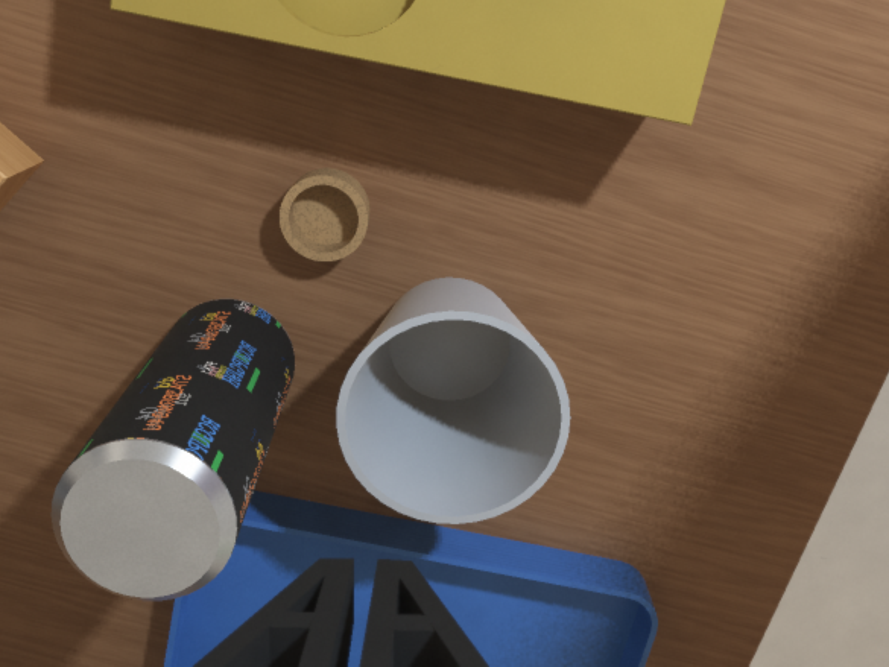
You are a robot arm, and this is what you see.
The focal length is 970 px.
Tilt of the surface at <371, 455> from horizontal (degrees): 81
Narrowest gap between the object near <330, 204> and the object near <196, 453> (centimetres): 3.1
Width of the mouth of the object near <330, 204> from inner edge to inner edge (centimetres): 2.6
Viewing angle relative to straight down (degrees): 20
